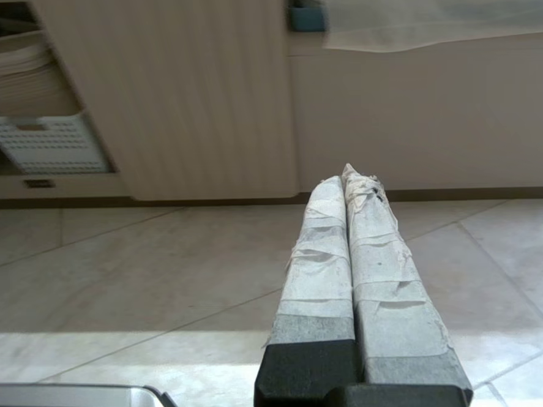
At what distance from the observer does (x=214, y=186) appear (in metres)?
0.943

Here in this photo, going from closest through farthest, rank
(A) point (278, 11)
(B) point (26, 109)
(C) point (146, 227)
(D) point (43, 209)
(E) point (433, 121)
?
(A) point (278, 11) → (E) point (433, 121) → (B) point (26, 109) → (C) point (146, 227) → (D) point (43, 209)

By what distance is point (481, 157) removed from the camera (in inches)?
32.48

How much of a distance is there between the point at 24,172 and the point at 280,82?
0.705m

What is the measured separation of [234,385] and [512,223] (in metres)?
0.712

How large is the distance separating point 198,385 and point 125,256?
374mm

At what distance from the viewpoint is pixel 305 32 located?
28.68 inches

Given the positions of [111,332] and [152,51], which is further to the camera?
[111,332]

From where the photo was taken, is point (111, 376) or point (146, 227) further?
point (146, 227)

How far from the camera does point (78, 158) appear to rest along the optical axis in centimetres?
97.0

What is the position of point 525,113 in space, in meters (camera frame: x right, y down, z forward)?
(0.507, -0.180, 0.734)

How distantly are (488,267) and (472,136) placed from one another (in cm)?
28.4

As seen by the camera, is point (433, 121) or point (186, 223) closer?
point (433, 121)

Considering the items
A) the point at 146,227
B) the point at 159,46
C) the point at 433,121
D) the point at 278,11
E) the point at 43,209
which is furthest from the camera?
the point at 43,209

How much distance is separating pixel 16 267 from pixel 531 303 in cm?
113.7

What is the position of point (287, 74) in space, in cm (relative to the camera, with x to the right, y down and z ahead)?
(3.1, -23.4, 71.9)

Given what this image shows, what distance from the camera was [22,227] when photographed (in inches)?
41.74

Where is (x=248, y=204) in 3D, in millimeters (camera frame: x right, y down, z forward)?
(-57, 4, 1016)

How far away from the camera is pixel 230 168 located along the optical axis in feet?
2.950

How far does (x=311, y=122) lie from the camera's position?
79.8 cm

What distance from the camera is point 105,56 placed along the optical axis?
726 mm

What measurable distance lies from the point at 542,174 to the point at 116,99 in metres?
0.933

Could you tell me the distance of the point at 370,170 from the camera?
2.920 feet
